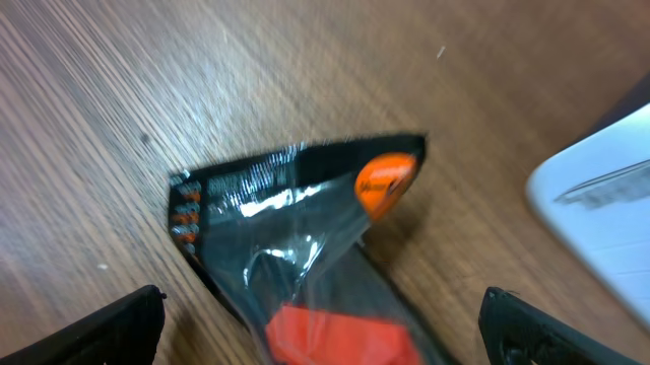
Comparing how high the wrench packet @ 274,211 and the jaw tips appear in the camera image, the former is higher.
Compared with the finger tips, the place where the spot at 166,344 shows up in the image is lower.
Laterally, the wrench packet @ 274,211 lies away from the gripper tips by 12 mm to the left.
